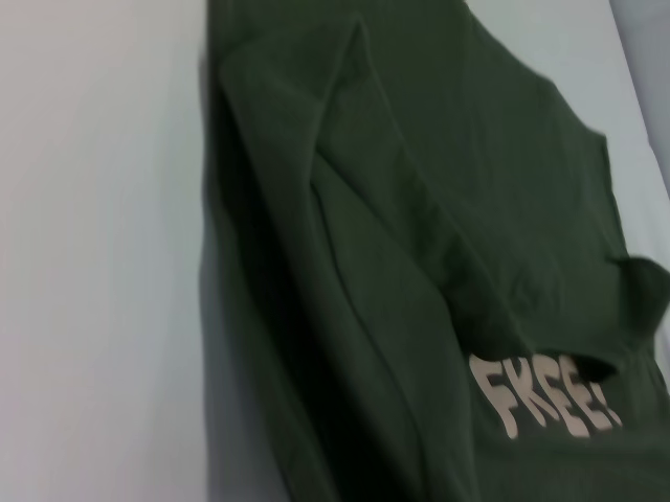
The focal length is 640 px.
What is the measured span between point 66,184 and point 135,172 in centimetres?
2.5

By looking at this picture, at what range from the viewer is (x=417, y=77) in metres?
0.397

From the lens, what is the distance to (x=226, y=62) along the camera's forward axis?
0.247 m

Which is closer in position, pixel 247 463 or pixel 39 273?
pixel 39 273

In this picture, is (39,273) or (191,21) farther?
(191,21)

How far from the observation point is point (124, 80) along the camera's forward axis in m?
0.214

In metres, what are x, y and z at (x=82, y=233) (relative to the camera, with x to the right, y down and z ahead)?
(-0.071, -0.006, 0.185)

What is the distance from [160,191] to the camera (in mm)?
212

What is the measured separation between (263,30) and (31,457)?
0.200 meters

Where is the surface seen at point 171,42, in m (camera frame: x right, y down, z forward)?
(-0.057, -0.078, 0.236)

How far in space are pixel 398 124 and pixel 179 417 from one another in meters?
0.220

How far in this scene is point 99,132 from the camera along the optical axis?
0.200m

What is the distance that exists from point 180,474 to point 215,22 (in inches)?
6.84

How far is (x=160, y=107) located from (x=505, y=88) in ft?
1.162

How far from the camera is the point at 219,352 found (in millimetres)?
210

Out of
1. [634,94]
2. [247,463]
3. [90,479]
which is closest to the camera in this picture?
[90,479]

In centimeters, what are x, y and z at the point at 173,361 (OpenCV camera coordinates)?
(-4.7, 3.2, 19.6)

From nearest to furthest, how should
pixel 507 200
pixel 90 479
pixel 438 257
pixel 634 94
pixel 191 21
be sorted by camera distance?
pixel 90 479 < pixel 191 21 < pixel 438 257 < pixel 507 200 < pixel 634 94

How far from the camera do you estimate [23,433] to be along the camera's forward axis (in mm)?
157

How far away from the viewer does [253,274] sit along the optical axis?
0.763 feet

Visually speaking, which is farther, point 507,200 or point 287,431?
point 507,200

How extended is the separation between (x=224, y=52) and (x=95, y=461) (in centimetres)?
16.2

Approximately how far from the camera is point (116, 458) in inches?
6.79
